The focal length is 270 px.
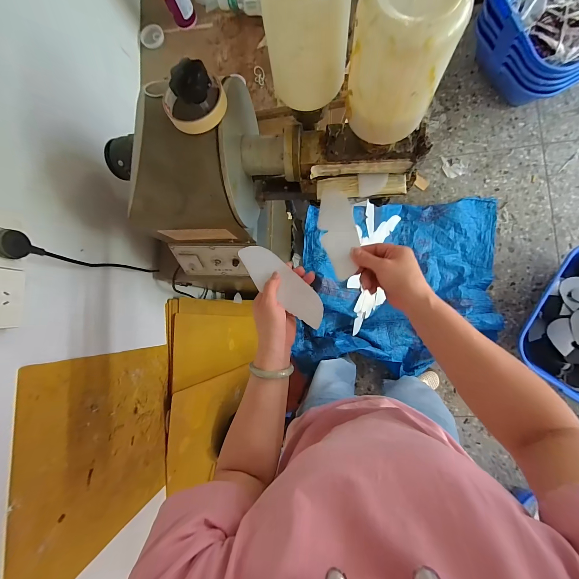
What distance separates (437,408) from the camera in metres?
0.63

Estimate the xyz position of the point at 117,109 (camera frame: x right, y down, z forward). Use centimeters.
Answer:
(-47.2, -49.4, 73.0)

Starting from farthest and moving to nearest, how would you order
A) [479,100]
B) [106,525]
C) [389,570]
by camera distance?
[479,100] → [106,525] → [389,570]

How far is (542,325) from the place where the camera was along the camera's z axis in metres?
1.13

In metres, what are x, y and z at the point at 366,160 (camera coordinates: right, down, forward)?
(0.123, -0.205, 0.425)

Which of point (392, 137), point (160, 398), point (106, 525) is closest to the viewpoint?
point (392, 137)

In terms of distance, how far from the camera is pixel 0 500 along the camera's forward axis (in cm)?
38.8

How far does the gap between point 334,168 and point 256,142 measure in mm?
137

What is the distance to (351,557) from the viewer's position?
182mm

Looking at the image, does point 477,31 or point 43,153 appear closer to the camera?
point 43,153

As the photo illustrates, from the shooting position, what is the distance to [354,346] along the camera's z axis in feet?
3.75

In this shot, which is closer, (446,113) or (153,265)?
(153,265)

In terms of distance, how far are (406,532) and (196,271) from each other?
2.068 ft

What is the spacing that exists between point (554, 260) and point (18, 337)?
72.44 inches

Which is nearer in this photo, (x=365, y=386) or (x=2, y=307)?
(x=2, y=307)

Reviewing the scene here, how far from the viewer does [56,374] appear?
479 mm

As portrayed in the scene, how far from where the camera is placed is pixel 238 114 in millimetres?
425

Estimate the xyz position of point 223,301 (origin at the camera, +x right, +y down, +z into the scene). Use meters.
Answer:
(-0.257, 0.049, 1.043)

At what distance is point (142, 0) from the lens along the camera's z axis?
2.675 feet

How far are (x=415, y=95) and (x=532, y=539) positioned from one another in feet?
1.25

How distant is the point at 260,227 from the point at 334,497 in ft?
1.96

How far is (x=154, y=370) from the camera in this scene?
75.8cm

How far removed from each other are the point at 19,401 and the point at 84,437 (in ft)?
0.51
